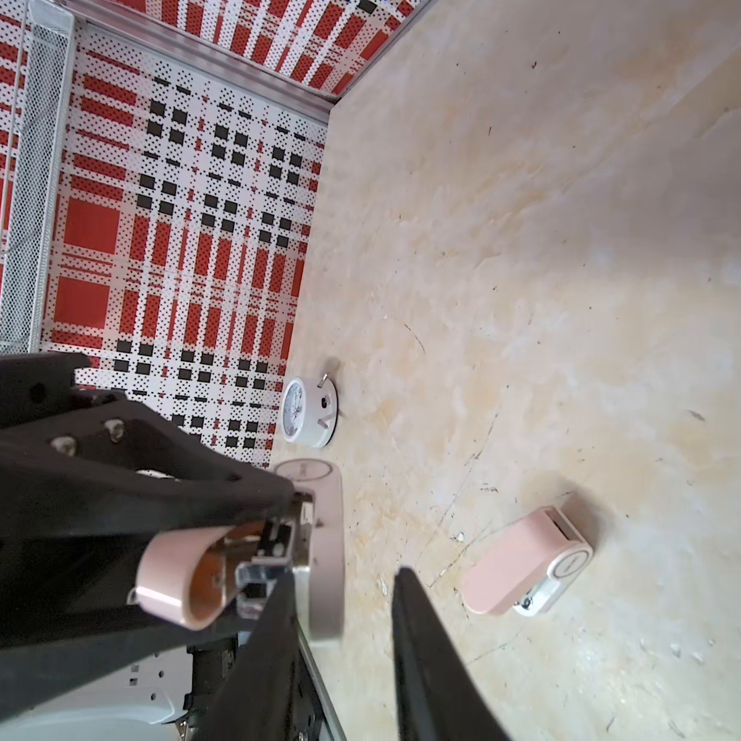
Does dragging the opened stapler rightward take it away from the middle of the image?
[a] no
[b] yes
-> [a]
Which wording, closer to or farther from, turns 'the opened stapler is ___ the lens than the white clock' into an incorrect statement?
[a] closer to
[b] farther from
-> [b]
